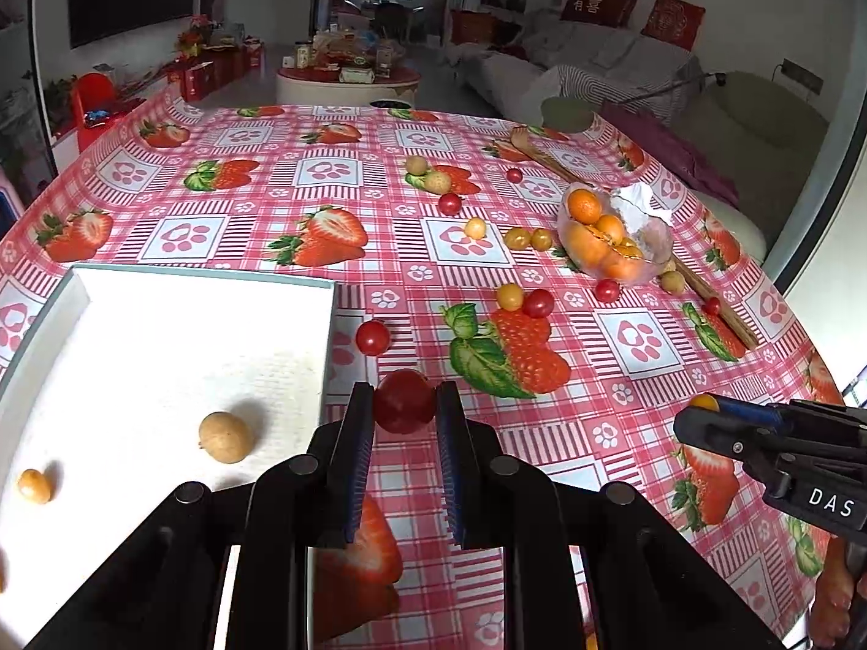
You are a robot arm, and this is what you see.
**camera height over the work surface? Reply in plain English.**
It's 0.187 metres up.

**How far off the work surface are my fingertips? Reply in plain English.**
I'd estimate 0.071 metres.

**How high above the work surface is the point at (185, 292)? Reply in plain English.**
It's 0.022 metres up.

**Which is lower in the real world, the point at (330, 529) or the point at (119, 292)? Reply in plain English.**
The point at (119, 292) is lower.

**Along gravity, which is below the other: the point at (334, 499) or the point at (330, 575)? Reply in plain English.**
The point at (330, 575) is lower.

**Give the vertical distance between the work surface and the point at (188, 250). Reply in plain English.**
Its height is 0.000 metres.

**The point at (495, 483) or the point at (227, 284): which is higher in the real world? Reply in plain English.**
The point at (495, 483) is higher.

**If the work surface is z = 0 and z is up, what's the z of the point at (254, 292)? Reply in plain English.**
Its height is 0.025 metres.

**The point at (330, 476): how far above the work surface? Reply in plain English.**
It's 0.103 metres up.

